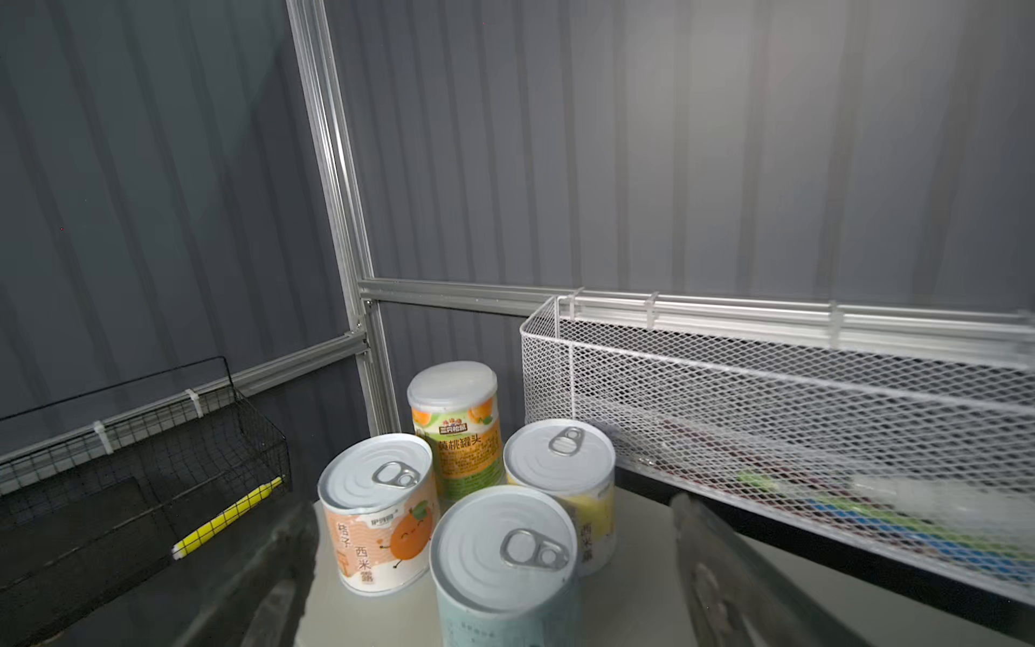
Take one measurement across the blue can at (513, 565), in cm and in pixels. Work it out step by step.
True size ≈ 7.0 cm
Endpoints: (430, 565), (577, 565)
Size in pixels = 577 − 430 = 147 px
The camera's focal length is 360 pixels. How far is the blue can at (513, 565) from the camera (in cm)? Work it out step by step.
Depth = focal length × true size / size in pixels = 360 × 7.0 / 147 = 17.1 cm
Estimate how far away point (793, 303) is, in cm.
31.8
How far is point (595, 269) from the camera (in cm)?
42.4
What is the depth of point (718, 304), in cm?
34.5
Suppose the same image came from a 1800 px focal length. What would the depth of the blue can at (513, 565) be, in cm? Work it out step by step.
Depth = focal length × true size / size in pixels = 1800 × 7.0 / 147 = 85.7 cm
